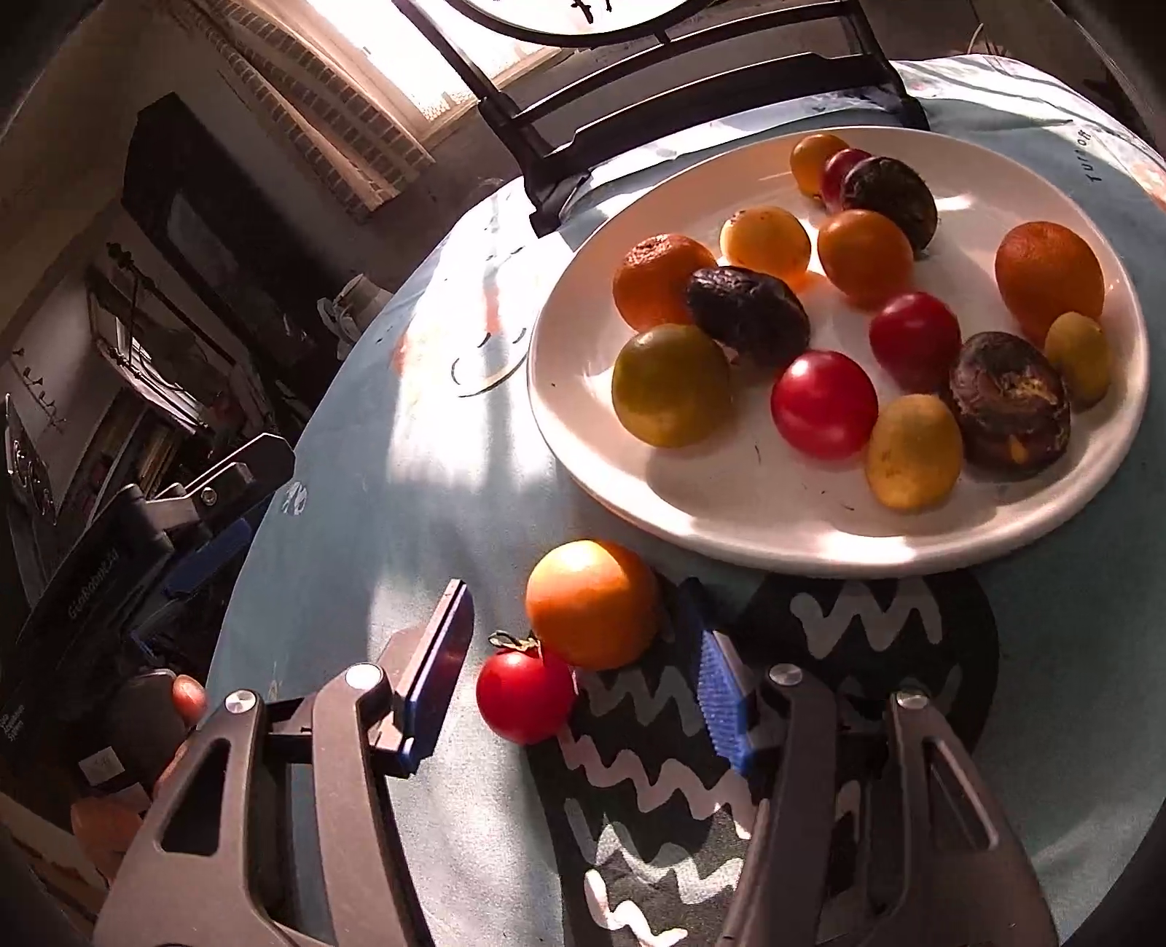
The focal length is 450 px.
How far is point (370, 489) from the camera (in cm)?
26.9
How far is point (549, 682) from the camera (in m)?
0.120
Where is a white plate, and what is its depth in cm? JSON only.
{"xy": [738, 497], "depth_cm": 12.7}
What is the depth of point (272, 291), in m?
1.200
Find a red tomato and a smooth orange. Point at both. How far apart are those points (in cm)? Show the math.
Red tomato: at (823, 402), depth ~ 10.3 cm
Smooth orange: at (592, 593), depth ~ 11.2 cm
Difference across the image ~ 7.7 cm
Depth difference = 11.2 - 10.3 = 0.9 cm
Straight-line distance = sqrt(difference across the image**2 + depth difference**2) = sqrt(7.7**2 + 0.9**2) = 7.8 cm
